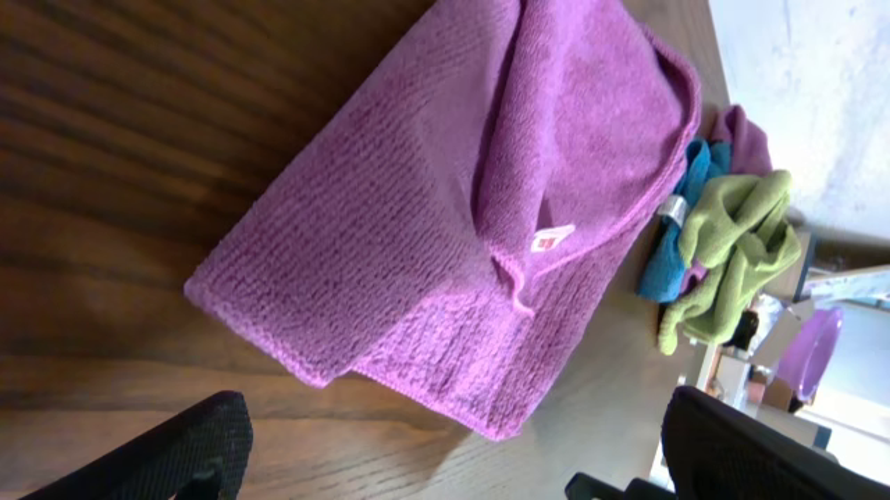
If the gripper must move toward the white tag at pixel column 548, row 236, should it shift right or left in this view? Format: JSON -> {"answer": "right"}
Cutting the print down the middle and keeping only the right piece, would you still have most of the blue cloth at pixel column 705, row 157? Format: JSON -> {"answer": "yes"}
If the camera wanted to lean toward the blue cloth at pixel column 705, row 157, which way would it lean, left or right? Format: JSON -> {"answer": "right"}
